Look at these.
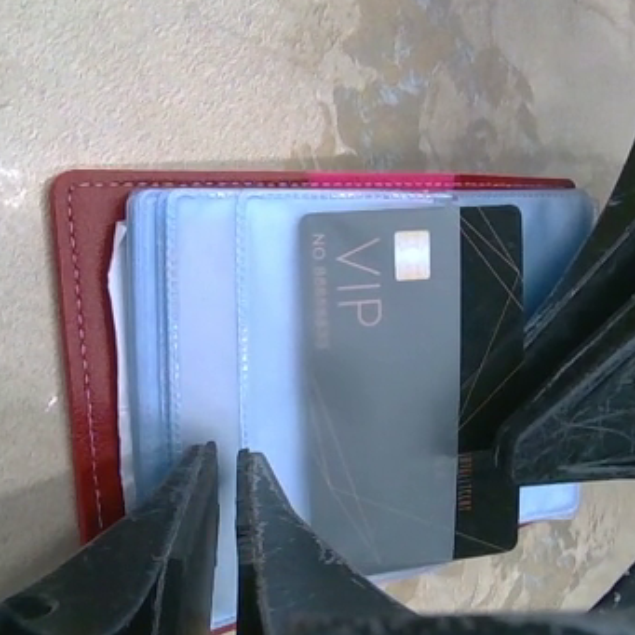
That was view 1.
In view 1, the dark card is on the right.
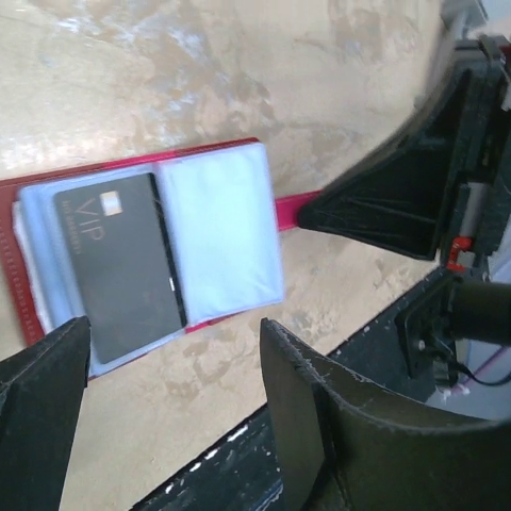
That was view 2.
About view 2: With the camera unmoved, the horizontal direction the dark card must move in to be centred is right.
